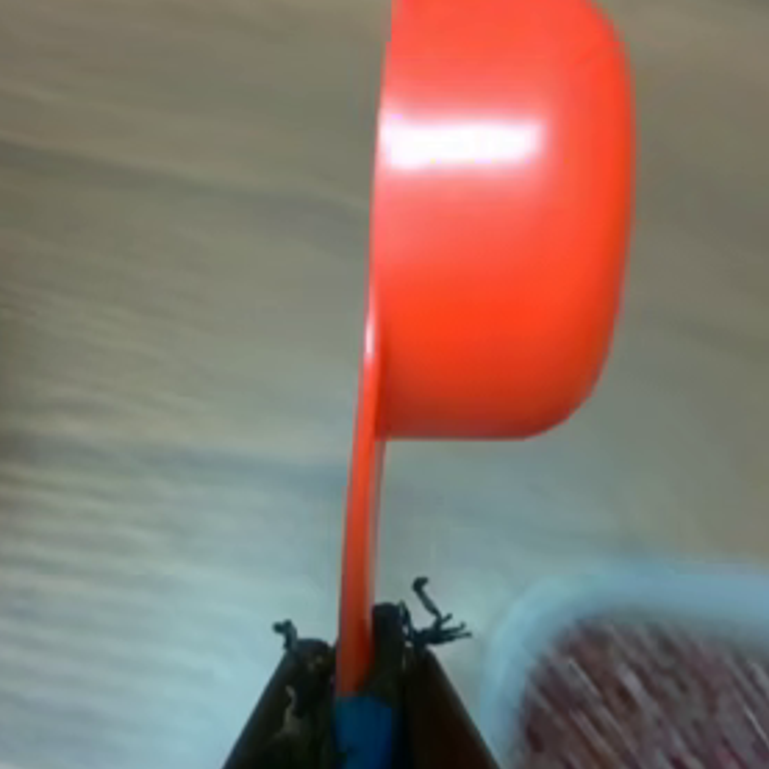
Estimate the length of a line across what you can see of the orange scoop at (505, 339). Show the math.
True size ≈ 2.9 cm
Opposite edges: (366, 328), (607, 348)
Size in the image = √((607 - 366)² + (348 - 328)²) = 242 px
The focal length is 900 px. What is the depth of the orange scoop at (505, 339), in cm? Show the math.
Distance from the camera = focal length × true size / size in the image = 900 × 2.9 / 242 = 10.8 cm
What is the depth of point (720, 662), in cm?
26.0
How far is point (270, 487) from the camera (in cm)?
30.9
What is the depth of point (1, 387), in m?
0.319
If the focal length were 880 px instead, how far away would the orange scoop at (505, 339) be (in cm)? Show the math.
Distance from the camera = focal length × true size / size in the image = 880 × 2.9 / 242 = 10.5 cm
